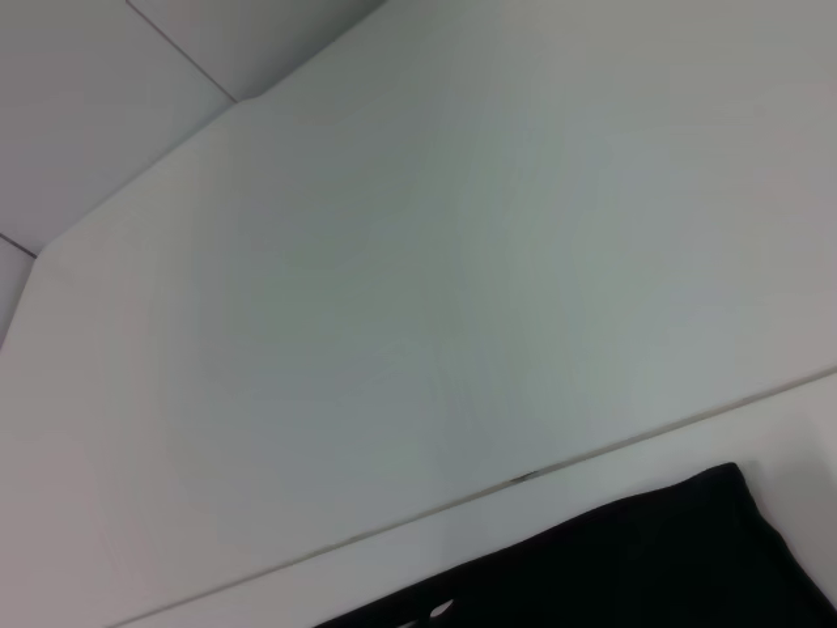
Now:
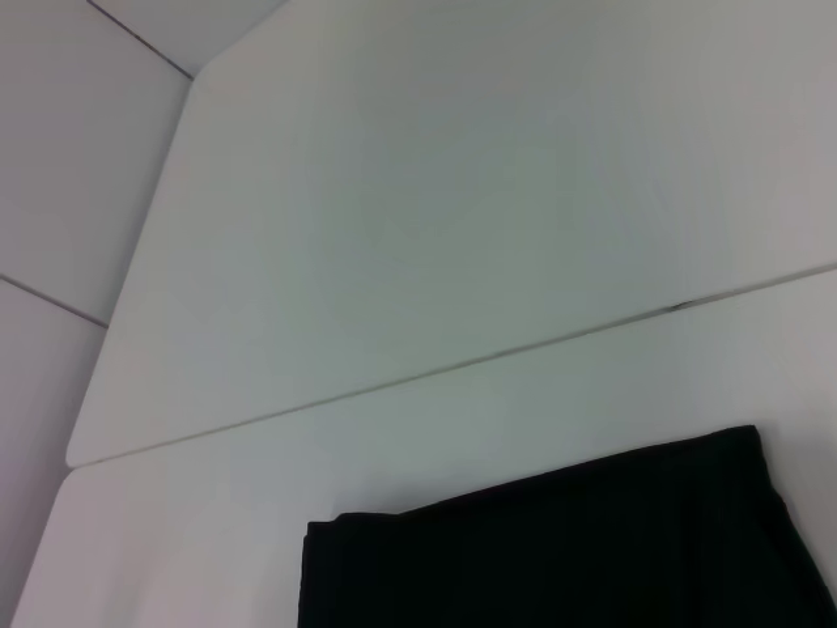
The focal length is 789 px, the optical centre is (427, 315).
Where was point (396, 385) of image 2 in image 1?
[243, 585]
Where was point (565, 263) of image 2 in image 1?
[413, 437]
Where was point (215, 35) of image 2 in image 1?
[58, 213]
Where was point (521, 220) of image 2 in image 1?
[368, 393]
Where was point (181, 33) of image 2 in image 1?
[20, 212]
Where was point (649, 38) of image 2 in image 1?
[476, 212]
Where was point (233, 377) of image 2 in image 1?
[64, 587]
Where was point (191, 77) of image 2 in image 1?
[34, 255]
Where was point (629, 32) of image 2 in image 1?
[458, 206]
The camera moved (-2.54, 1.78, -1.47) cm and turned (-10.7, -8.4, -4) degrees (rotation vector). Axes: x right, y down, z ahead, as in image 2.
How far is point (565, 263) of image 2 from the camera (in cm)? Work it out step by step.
Same point in image 1: (413, 437)
Lens distortion: small
Corrected for the turn = (413, 437) rotated by (10.7, 8.4, 4) degrees = (526, 292)
Disparity in x = 526 - 565 = -39 px
Pixels from centre = 526 - 427 = 99 px
Depth = (focal length * move right - pixels from centre * move ahead) / disparity = (789 * (-2.54) - 99 * (-1.47)) / (-39) = (-2004.06 - (-145.53)) / (-39) = -1858.53 / (-39) = 47.7 cm
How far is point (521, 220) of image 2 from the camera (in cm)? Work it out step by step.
Same point in image 1: (368, 393)
Lens distortion: small
Corrected for the turn = (368, 393) rotated by (10.7, 8.4, 4) degrees = (484, 245)
Disparity in x = 484 - 521 = -37 px
Pixels from centre = 484 - 427 = 57 px
Depth = (focal length * move right - pixels from centre * move ahead) / disparity = (789 * (-2.54) - 57 * (-1.47)) / (-37) = (-2004.06 - (-83.79)) / (-37) = -1920.27 / (-37) = 51.9 cm
